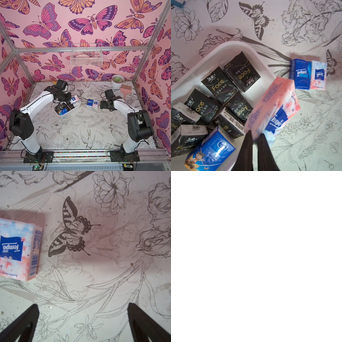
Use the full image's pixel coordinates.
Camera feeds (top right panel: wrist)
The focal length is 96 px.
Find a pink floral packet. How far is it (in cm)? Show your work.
Location: (274, 106)
Opposite edges: (253, 139), (294, 85)
Span in pixels = sqrt((294 - 253)**2 + (139 - 85)**2) = 68 px
Real span ~ 6.0 cm
Depth = focal length * real span / span in pixels = 96 * 6.0 / 68 = 8.5 cm
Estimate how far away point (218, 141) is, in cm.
17.4
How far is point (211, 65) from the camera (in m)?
0.218
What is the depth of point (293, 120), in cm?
27.7
